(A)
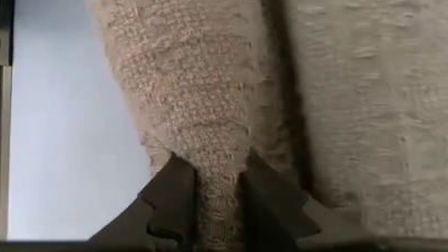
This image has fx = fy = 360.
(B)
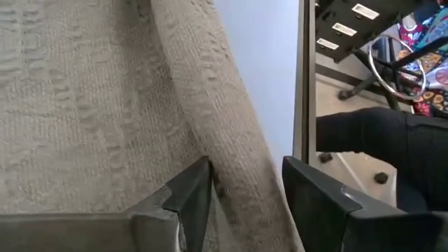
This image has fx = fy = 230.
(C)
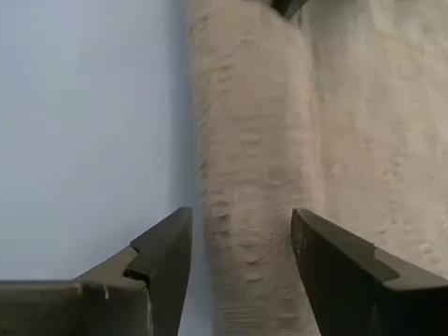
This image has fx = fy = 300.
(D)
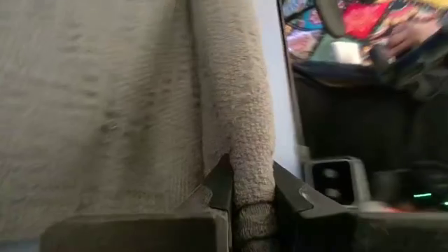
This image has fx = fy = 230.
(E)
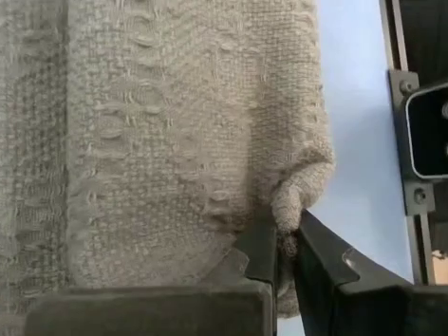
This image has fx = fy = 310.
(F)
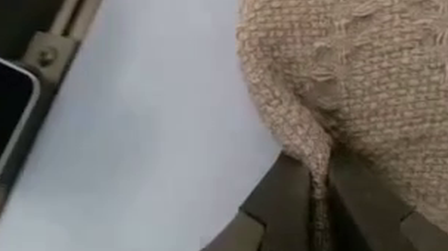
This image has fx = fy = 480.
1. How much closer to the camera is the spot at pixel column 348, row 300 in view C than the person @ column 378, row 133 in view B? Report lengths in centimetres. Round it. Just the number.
51
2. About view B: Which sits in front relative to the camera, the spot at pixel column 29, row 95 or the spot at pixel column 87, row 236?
spot at pixel column 87, row 236
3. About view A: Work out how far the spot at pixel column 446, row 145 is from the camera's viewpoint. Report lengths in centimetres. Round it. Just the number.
11
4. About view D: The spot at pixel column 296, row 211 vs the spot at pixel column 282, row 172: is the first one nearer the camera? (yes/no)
yes
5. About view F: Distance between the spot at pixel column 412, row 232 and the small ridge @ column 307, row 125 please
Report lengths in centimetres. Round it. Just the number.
4
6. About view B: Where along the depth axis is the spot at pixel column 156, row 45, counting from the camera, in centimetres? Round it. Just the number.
13
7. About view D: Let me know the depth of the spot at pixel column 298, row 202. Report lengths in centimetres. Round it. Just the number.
6
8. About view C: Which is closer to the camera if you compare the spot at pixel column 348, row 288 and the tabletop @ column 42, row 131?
spot at pixel column 348, row 288
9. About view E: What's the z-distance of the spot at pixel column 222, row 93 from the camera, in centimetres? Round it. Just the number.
11
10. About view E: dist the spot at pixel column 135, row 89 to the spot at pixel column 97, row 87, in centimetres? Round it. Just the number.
1
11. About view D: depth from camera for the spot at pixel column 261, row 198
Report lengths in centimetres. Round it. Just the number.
8
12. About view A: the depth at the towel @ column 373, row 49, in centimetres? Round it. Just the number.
11
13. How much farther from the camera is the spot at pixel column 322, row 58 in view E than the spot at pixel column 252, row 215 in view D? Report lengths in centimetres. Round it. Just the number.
7
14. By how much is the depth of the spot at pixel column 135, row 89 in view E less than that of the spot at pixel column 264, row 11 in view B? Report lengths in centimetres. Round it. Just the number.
9
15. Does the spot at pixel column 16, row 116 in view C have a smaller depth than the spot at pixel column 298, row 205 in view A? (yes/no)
no
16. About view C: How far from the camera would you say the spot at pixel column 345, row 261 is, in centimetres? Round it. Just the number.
7
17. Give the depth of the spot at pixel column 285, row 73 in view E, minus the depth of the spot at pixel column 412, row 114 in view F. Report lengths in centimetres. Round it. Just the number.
2
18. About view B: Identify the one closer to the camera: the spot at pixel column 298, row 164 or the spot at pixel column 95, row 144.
spot at pixel column 298, row 164
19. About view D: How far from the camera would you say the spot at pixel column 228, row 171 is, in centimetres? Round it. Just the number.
9
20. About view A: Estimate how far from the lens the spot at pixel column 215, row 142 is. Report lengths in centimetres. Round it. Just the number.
10
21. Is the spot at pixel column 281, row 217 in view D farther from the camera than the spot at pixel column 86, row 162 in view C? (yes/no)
no
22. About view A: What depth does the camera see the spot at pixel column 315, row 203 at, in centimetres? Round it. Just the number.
8
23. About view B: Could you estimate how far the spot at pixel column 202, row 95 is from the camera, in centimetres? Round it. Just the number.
11
